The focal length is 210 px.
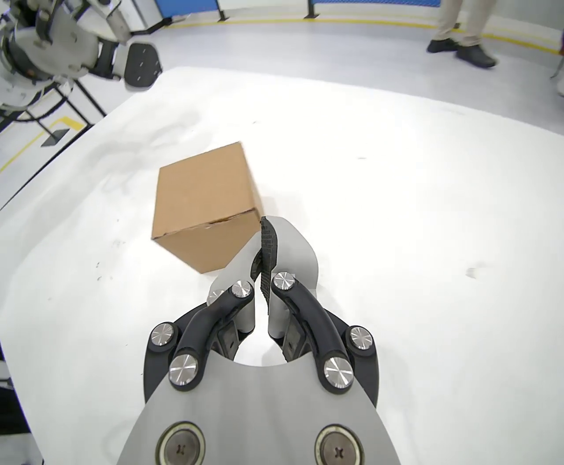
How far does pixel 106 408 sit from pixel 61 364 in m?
0.080

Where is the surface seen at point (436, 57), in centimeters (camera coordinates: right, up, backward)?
(123.6, 123.7, -139.6)

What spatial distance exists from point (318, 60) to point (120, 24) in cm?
341.6

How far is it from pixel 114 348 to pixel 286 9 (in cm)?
335.6

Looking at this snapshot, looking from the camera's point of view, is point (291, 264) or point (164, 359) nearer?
point (164, 359)

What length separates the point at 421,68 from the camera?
4.445 ft

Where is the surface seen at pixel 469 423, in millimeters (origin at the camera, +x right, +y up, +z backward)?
(135, -132, -119)

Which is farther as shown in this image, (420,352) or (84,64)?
(84,64)

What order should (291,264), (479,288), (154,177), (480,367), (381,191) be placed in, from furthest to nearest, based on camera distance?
1. (154,177)
2. (381,191)
3. (479,288)
4. (480,367)
5. (291,264)

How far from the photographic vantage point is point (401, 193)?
21.7cm

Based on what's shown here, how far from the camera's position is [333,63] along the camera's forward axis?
5.231 feet

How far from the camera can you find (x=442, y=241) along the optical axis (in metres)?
0.183

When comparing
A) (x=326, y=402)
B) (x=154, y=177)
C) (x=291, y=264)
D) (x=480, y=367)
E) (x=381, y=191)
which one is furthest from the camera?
(x=154, y=177)

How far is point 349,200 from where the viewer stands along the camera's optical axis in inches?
8.97

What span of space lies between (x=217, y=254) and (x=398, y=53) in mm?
2162

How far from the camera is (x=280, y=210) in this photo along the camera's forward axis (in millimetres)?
240

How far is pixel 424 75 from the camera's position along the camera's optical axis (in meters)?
1.311

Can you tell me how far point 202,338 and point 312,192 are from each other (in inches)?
8.08

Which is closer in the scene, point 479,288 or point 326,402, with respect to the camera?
point 326,402

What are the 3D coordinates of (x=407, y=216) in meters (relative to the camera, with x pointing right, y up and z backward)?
(0.137, 0.009, -0.203)

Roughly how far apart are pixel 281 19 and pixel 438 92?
2156 mm

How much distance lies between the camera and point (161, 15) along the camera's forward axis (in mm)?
3033

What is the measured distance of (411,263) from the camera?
181mm
